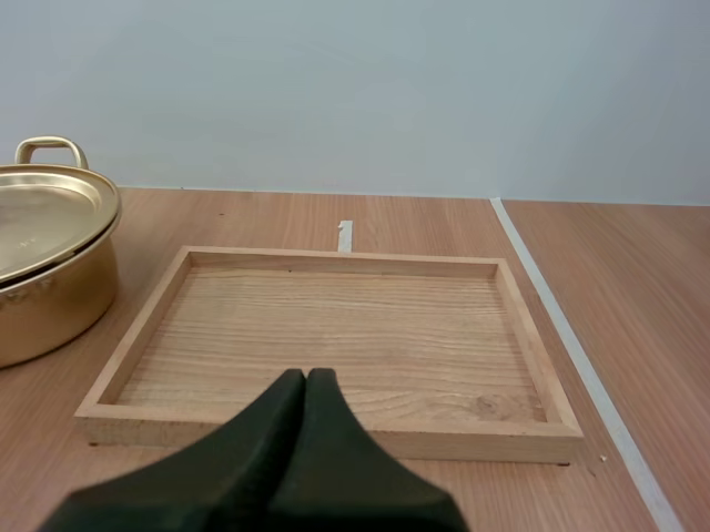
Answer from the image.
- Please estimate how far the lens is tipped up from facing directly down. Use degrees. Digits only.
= 54
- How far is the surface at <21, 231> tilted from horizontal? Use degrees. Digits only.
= 9
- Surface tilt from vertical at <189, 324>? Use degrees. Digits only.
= 90
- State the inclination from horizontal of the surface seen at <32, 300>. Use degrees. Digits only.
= 74
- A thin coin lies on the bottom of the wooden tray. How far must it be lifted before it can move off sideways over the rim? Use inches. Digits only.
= 0.6
